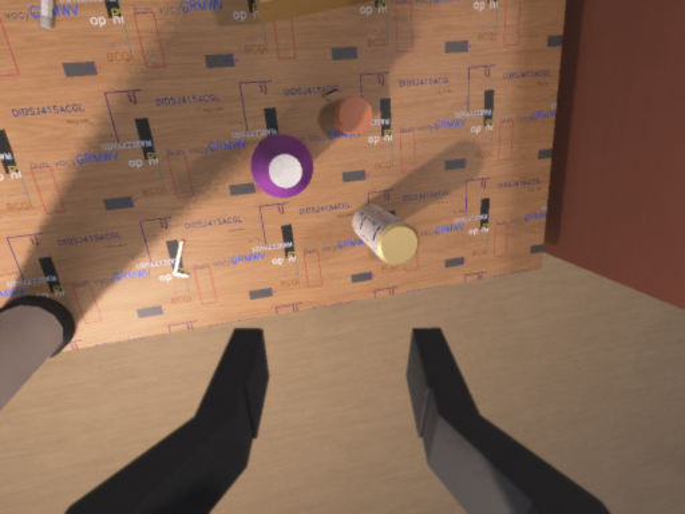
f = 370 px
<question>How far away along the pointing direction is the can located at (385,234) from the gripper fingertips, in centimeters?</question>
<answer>The can located at (385,234): 29.9 centimeters.</answer>
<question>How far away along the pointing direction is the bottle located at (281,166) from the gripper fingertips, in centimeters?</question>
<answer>The bottle located at (281,166): 25.3 centimeters.</answer>
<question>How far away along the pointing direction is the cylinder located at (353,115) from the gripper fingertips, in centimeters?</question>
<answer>The cylinder located at (353,115): 41.7 centimeters.</answer>
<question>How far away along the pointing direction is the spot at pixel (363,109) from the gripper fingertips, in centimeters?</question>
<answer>The spot at pixel (363,109): 42.1 centimeters.</answer>
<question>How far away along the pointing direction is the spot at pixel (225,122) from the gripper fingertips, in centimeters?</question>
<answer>The spot at pixel (225,122): 42.1 centimeters.</answer>
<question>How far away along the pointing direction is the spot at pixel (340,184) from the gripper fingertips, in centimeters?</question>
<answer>The spot at pixel (340,184): 43.1 centimeters.</answer>
